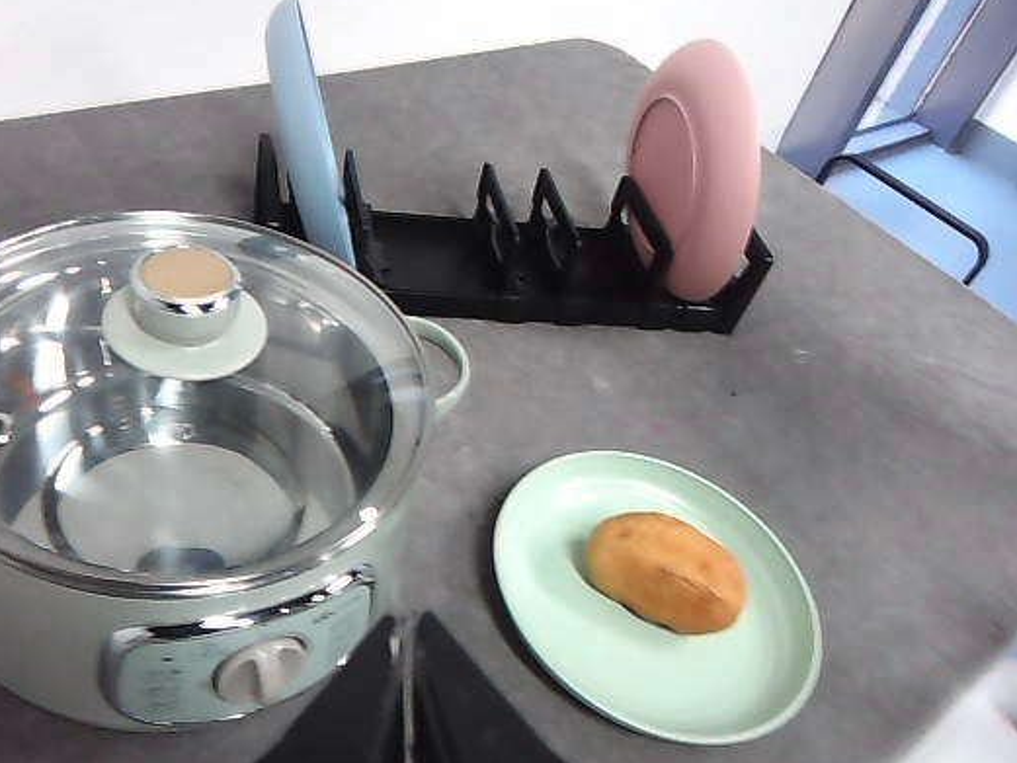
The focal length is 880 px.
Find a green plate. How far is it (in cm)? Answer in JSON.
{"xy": [629, 683], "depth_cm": 50.9}
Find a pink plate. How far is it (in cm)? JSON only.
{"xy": [697, 155], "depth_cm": 64.6}
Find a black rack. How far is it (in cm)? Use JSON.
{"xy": [551, 274], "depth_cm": 74.2}
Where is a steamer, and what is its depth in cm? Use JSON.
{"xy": [26, 625], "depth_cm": 36.0}
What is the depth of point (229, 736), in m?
0.444
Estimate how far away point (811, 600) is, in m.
0.552
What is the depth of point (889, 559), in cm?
62.4
